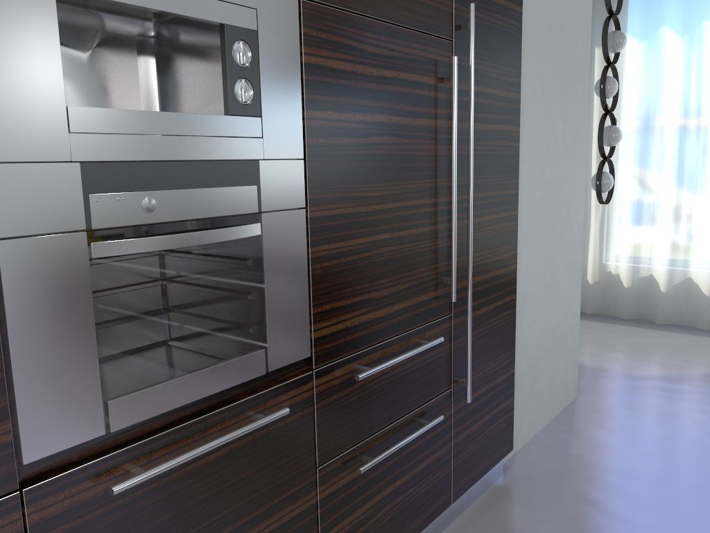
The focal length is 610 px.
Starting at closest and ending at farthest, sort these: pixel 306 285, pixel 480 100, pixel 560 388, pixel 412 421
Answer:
pixel 306 285 → pixel 412 421 → pixel 480 100 → pixel 560 388

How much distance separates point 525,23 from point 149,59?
189cm

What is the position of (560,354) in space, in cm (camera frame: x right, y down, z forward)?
(119, 51, 356)

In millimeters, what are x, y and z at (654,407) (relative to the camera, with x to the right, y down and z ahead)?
(1791, 843, 3673)

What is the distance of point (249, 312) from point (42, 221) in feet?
1.81

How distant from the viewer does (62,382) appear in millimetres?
1172

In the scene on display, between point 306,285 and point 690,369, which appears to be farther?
point 690,369

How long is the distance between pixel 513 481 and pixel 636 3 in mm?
4335

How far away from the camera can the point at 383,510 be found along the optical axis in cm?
210

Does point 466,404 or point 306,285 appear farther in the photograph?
point 466,404

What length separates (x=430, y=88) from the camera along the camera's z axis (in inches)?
83.0

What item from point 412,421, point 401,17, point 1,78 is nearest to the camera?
point 1,78

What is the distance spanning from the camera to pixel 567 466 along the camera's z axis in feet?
9.84

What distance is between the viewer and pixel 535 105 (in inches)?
117

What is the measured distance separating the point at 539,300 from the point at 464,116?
1311 millimetres

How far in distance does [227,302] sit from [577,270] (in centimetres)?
273

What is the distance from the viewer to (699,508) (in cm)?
261

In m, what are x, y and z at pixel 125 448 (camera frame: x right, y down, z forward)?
(-0.48, 0.38, 1.29)

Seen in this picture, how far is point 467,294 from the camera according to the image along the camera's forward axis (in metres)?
2.37

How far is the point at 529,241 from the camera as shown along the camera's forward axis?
3057 millimetres

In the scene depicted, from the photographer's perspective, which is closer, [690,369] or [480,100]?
[480,100]

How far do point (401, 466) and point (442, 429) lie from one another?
0.94 feet

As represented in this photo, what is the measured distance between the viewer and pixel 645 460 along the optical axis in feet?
9.96
